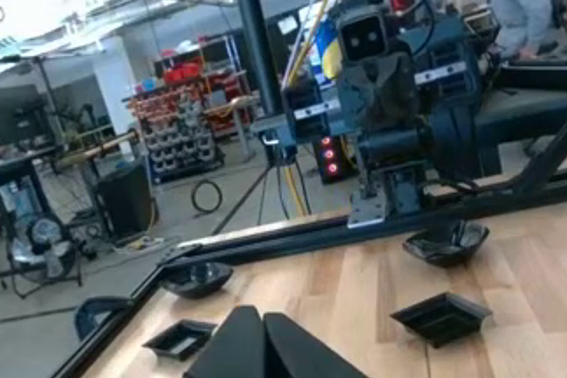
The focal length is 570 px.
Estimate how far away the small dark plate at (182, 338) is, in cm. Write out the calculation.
Actual size ≈ 5.3 cm
Edge pixels: (159, 355), (205, 324)
Size in pixels = √((205 - 159)² + (355 - 324)²) = 55 px
Depth = focal length × actual size / size in pixels = 570 × 5.3 / 55 = 54.9 cm
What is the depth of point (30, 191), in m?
4.368
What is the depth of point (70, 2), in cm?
487.2
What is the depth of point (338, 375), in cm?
7.7
